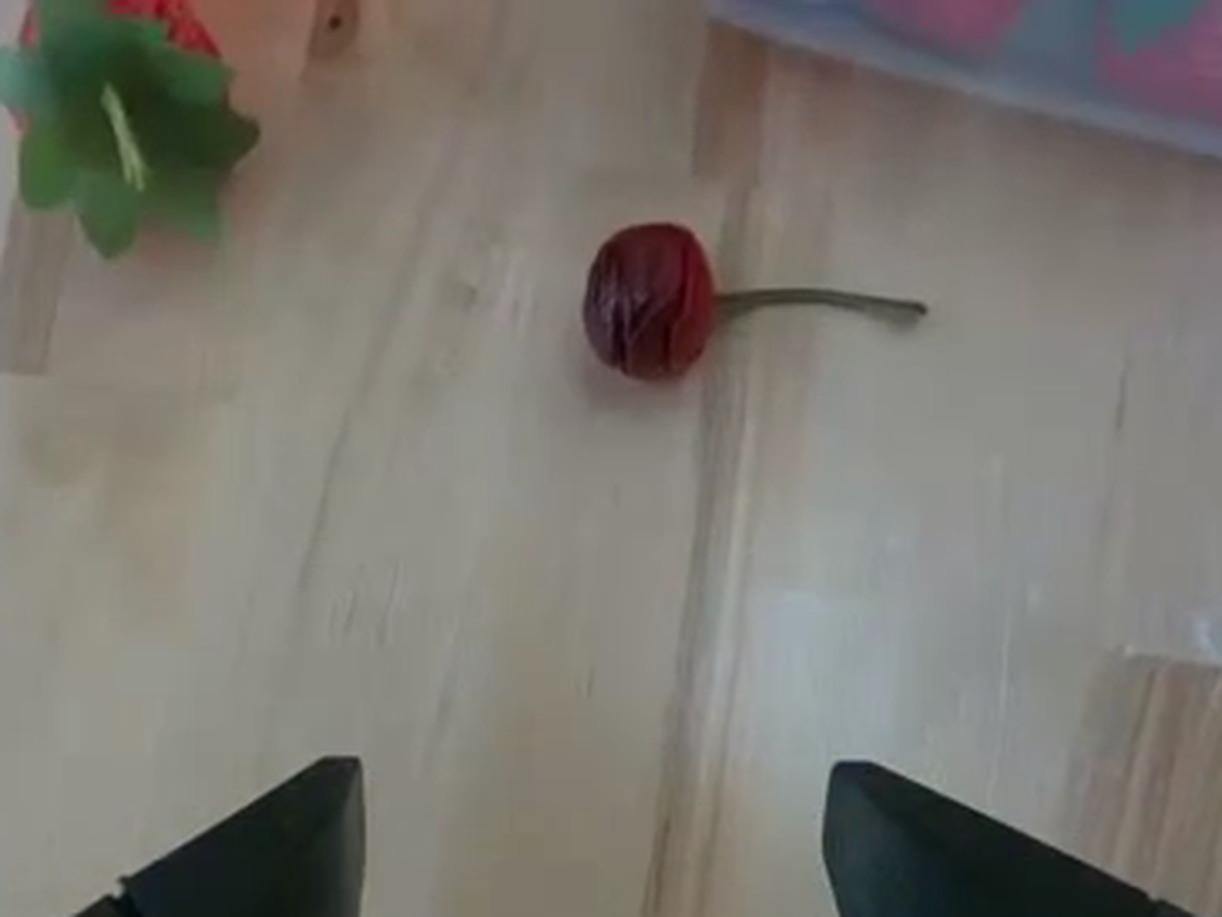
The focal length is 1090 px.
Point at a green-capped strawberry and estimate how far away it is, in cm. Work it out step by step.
Position in the image: (112, 78)
Edges: (21, 153), (230, 80)
Apparent size = √((230 - 21)² + (153 - 80)²) = 221 px
True size ≈ 3.1 cm
Distance = focal length · true size / apparent size = 1090 · 3.1 / 221 = 15.3 cm
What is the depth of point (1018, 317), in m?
0.164
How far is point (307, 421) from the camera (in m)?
0.170
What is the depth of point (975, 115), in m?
0.169
